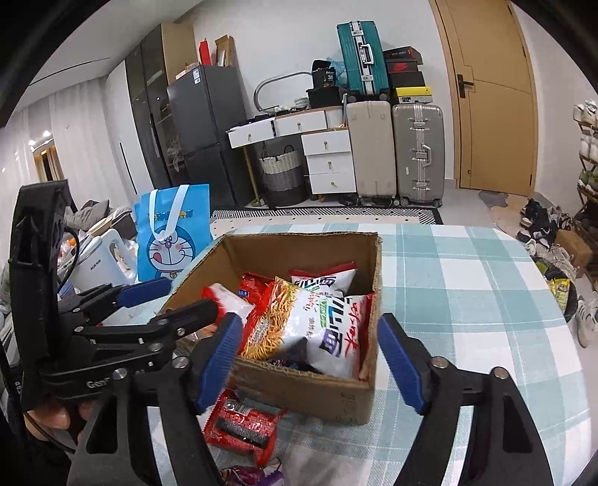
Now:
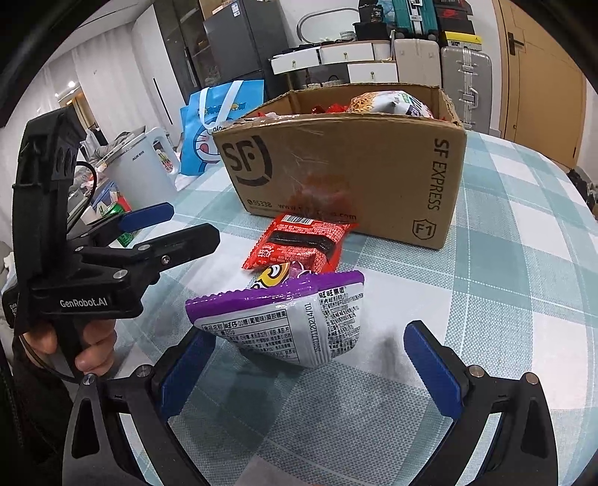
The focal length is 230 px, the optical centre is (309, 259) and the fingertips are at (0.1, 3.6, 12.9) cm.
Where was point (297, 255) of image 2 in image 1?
[239, 446]
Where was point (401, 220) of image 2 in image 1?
[323, 414]
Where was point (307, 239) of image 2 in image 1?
[245, 433]
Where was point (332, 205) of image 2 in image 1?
[264, 398]
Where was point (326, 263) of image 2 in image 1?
[262, 453]
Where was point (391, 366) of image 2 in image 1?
out of view
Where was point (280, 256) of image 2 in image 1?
[227, 443]
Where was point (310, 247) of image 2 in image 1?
[248, 442]
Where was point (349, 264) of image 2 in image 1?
[284, 442]
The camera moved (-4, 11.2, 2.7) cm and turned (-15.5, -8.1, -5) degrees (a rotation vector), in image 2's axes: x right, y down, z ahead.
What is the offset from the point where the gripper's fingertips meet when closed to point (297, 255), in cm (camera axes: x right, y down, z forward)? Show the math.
Match in image 1: (239, 446)
Lens distortion: too large to triangulate
Depth by eye ≈ 15.5 cm
Right of the camera = (x − centre x) × depth / focal length = (297 − 309) × 15.5 / 230 = -0.8 cm
Down from the camera = (y − centre y) × depth / focal length = (255 − 259) × 15.5 / 230 = -0.3 cm
Offset = (right, down, depth) − fingertips = (-0.8, -0.3, 15.5) − (0.1, 3.6, 12.9) = (-0.9, -3.9, 2.6) cm
Would closing now pinch that exact spot? no
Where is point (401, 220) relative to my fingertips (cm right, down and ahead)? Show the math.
Match in image 1: (323, 414)
Lens distortion: too large to triangulate
Depth by eye ≈ 15.8 cm
Right of the camera ≈ 6.7 cm
Down from the camera ≈ -2.9 cm
Offset = (right, down, depth) − fingertips = (6.7, -2.9, 15.8) − (0.1, 3.6, 12.9) = (6.6, -6.5, 2.9) cm
Would closing now pinch that exact spot? no
